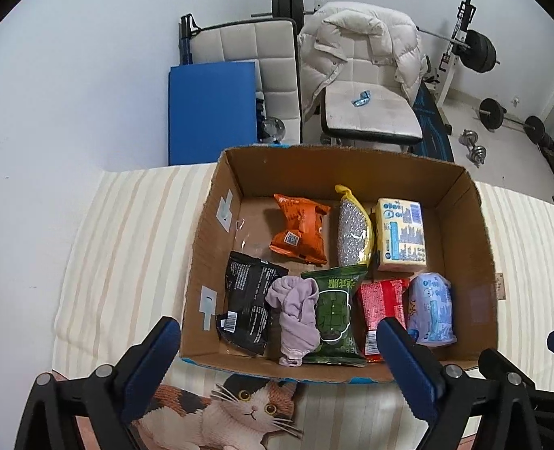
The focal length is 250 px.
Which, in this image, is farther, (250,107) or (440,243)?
(250,107)

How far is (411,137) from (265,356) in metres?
0.919

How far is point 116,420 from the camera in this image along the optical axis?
0.137 feet

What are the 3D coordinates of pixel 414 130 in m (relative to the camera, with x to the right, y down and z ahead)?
(0.541, -0.383, 0.828)

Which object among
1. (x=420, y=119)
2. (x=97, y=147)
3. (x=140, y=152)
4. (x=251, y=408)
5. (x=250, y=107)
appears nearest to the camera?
(x=251, y=408)

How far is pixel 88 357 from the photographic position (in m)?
0.280

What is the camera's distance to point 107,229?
38.7cm

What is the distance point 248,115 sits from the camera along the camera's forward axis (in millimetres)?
710

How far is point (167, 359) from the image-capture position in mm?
90

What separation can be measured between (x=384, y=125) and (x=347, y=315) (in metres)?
0.846

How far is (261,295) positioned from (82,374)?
0.353 metres

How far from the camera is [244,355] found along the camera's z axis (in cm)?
27.4

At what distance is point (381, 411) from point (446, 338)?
12.2 centimetres

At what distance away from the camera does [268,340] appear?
10.61 inches

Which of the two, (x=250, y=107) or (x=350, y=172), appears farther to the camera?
(x=250, y=107)

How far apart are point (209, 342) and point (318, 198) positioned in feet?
0.794

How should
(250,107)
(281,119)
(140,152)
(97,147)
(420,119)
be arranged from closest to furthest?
(97,147)
(140,152)
(250,107)
(281,119)
(420,119)

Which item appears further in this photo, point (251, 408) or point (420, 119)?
point (420, 119)

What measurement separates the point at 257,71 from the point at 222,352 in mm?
822

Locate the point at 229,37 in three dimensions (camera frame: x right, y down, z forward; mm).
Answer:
(-153, -621, 636)

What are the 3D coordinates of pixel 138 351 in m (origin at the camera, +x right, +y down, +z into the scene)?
(-0.054, 0.048, 0.076)

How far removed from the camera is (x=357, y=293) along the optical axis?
0.931 ft

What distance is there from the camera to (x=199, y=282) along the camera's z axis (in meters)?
0.242
